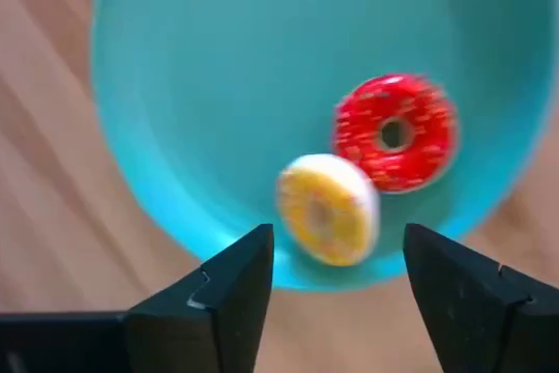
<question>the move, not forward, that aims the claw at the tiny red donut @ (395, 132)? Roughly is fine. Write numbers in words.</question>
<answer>Right: one inch, up: one inch</answer>
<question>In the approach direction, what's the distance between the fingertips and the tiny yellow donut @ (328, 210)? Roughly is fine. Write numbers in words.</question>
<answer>One inch</answer>
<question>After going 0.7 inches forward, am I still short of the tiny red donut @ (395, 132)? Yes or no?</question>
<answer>Yes</answer>
